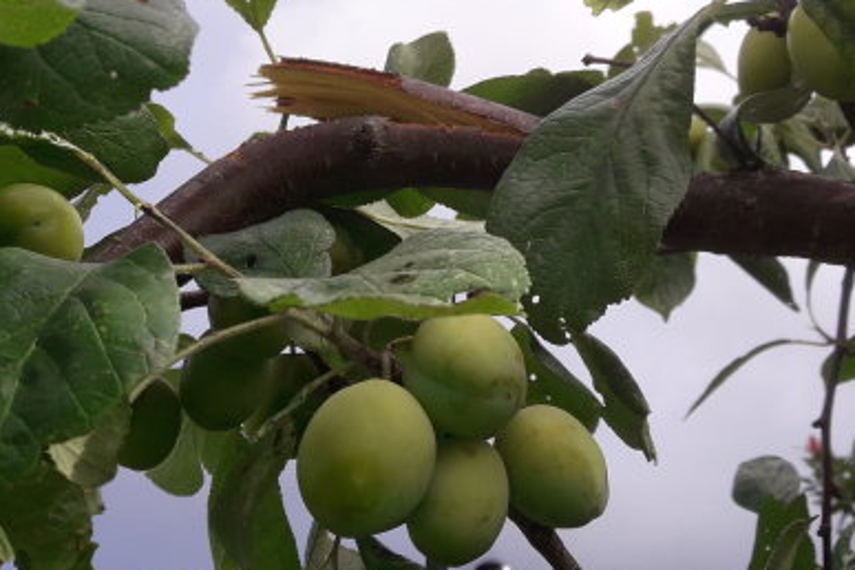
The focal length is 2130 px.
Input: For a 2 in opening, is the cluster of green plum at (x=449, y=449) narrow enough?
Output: no
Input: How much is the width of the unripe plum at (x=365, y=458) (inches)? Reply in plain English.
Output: 1.2 in, roughly.
